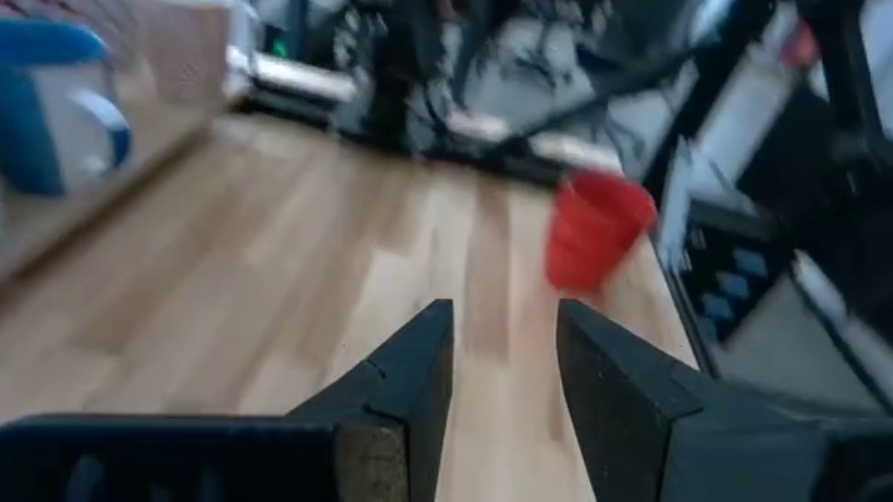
> how far forward must the claw go to be level with the mug at x=57, y=127
22.1 cm
> Side offset from my fingertips to the mug at x=57, y=127?
28.0 cm left
> What's the image-vertical offset of the mug at x=57, y=127 from the gripper's line in the wrist camera?
1.6 cm up
